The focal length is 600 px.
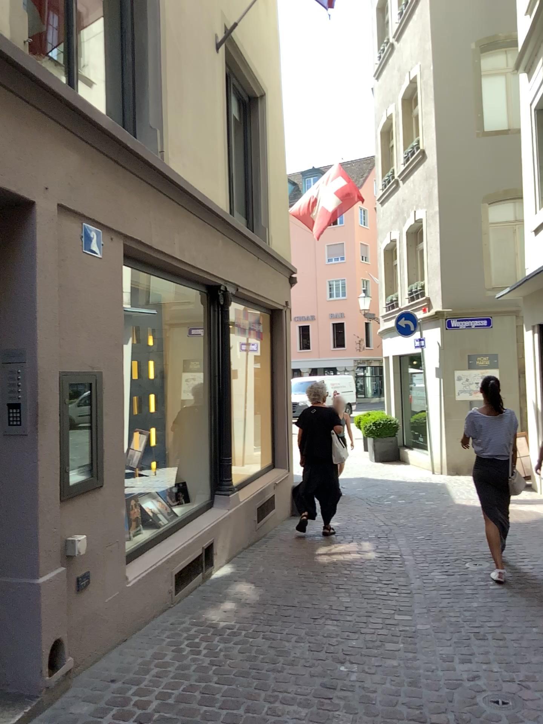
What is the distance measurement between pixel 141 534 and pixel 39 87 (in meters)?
3.00

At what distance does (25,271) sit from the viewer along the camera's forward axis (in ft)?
9.35

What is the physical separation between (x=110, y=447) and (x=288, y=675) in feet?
5.18

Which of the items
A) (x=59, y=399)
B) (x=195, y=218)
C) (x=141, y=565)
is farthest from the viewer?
(x=195, y=218)

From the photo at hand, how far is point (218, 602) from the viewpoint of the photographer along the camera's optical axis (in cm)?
423

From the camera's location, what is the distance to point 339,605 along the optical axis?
4.20 metres

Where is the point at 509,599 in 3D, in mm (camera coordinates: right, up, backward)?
(1672, -1695, -4254)

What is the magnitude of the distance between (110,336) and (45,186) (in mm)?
986

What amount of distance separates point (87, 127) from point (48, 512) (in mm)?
1980

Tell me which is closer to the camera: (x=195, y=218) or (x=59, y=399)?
(x=59, y=399)

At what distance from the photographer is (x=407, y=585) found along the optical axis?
4.64 meters

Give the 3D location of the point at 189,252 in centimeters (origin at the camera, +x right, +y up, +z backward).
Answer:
(-63, 82, -456)

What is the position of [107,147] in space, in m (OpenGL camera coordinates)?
(-0.93, 1.20, -3.39)

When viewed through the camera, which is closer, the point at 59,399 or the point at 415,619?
the point at 59,399

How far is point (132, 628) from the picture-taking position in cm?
371

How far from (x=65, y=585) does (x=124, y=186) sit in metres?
2.29

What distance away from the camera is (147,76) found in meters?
4.29

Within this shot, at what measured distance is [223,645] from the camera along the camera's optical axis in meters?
3.49

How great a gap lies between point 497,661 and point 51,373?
9.20ft

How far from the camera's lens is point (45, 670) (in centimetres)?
278

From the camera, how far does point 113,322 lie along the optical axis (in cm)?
362

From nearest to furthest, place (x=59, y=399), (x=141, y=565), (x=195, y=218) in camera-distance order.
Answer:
(x=59, y=399) < (x=141, y=565) < (x=195, y=218)
